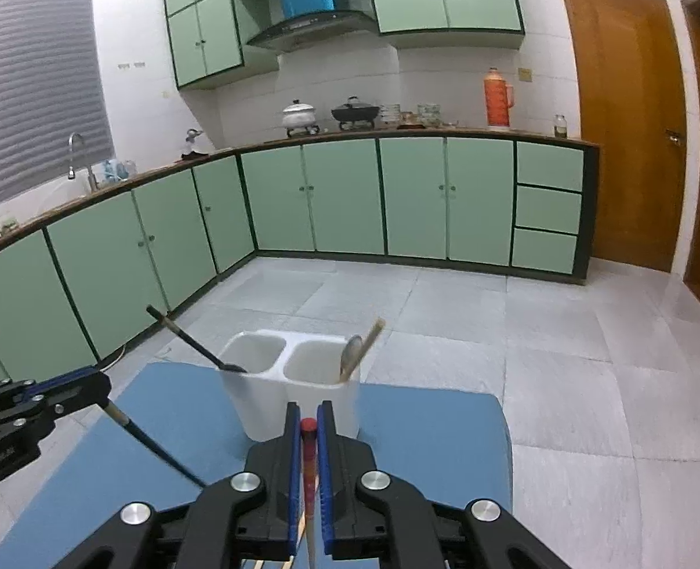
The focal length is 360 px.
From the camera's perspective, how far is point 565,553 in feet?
1.857

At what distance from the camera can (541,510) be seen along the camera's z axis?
0.697 m

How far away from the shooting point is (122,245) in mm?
1431

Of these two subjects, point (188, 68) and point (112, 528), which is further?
point (188, 68)

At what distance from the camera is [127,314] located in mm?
1480

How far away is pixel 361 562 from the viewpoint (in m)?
0.258

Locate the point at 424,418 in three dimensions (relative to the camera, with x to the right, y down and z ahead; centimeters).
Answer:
(9.8, 16.8, 42.6)

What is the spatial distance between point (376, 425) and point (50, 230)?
1473mm

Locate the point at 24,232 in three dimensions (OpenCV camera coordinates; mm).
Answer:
(-1263, -254, 959)

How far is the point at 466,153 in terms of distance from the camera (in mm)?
1703

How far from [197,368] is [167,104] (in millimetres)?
2413

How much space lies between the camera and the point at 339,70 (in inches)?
86.91

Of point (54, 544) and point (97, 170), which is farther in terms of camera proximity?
point (97, 170)

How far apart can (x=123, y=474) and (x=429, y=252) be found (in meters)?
1.903

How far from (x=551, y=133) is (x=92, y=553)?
8.385 ft

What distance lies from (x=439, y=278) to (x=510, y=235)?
474 mm

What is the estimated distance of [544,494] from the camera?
2.430ft

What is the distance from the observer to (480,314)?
1.570 metres

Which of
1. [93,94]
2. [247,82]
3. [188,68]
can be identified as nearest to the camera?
[93,94]

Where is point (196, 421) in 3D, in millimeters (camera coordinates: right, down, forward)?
(-212, 190, 436)

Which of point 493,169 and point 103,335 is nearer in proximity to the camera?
point 103,335

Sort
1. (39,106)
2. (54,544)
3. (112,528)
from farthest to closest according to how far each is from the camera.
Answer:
(39,106)
(54,544)
(112,528)

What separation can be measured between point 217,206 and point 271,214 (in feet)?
1.272
